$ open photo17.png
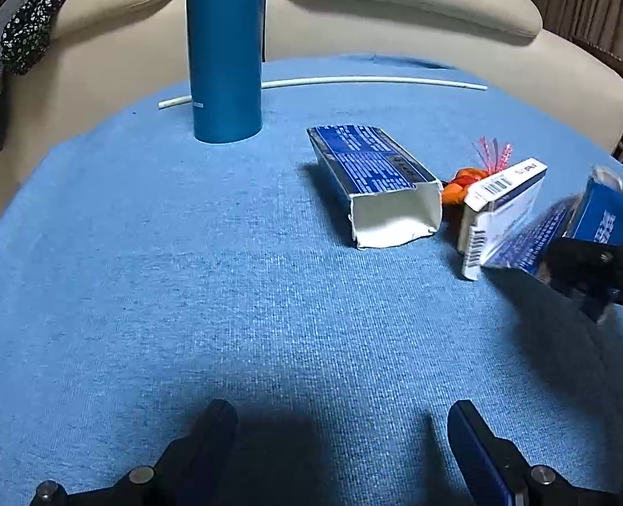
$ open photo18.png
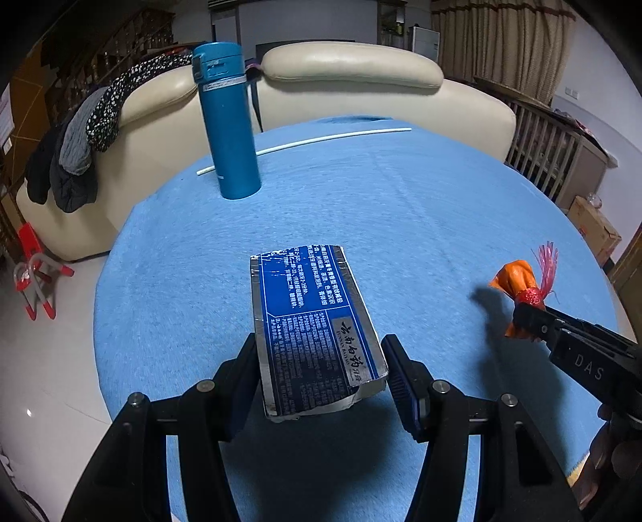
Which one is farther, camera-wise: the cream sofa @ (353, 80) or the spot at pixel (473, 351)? The cream sofa @ (353, 80) is further.
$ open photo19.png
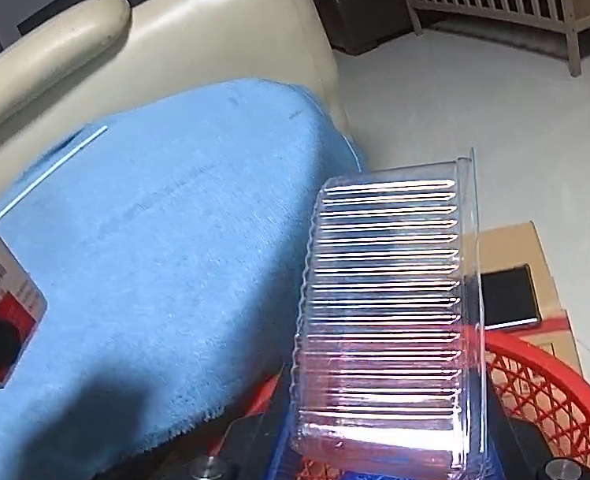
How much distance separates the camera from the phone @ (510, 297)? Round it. Maybe 42 cm.
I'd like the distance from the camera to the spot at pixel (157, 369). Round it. Looks like 28 cm.
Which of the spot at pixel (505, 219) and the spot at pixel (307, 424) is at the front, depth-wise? The spot at pixel (307, 424) is the nearer one.
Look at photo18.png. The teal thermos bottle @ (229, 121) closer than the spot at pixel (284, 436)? no
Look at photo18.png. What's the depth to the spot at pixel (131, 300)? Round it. It's 22 cm away.
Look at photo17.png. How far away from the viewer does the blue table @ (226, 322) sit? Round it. Depth: 16 cm.
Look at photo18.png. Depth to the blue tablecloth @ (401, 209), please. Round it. About 32 cm.
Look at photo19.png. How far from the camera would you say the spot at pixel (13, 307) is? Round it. The depth is 17 cm.
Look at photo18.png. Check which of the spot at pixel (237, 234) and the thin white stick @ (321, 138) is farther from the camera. Farther: the thin white stick @ (321, 138)
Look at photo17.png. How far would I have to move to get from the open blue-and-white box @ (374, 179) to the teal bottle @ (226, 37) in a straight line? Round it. Around 18 cm.
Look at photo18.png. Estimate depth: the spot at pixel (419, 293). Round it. About 23 cm from the camera.
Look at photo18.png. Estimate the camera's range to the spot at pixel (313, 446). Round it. Somewhere near 14 cm.
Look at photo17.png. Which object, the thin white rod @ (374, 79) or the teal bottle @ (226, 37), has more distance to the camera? The thin white rod sits farther back.
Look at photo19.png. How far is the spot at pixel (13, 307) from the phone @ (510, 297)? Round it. I'd say 40 cm.
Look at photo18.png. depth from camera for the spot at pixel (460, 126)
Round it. Maybe 58 cm.
